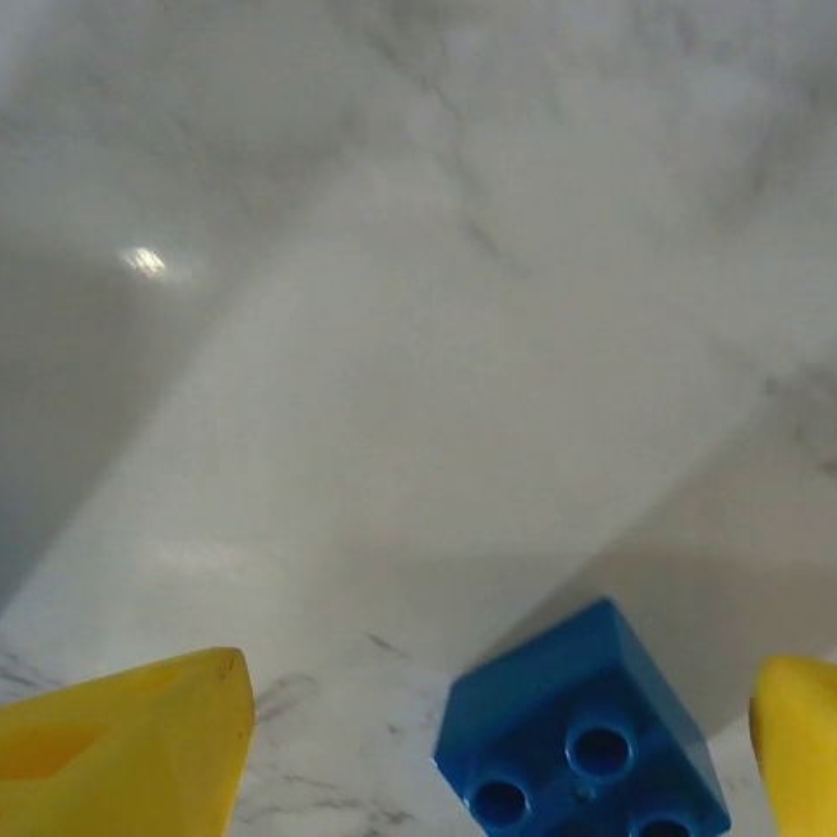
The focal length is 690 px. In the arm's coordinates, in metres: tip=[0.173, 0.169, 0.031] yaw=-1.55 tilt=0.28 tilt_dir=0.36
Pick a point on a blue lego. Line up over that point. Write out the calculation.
Blue lego: pixel (583, 743)
Spot straight below the gripper: (511, 644)
Error right in the picture ≈ 0.012 m
Error up in the picture ≈ -0.007 m
Picture right, in the arm's axes = (cos(yaw), sin(yaw)) = (cos(-1.55), sin(-1.55)) = (0.021, -1.000)
Picture up, in the arm's axes = (-sin(yaw), cos(yaw)) = (1.000, 0.021)
Move = error right × picture right + error up × picture up = 0.012 × (0.021, -1.000) + (-0.007) × (1.000, 0.021) = (-0.007, -0.012) m
New position = tip + move = (0.173, 0.169) + (-0.007, -0.012) = (0.166, 0.157) m
Length of the move = √((-0.007)² + (-0.012)²) = 0.014 m
Lined up before moving (within 0.02 m)? 0.014 < 0.02, so yes
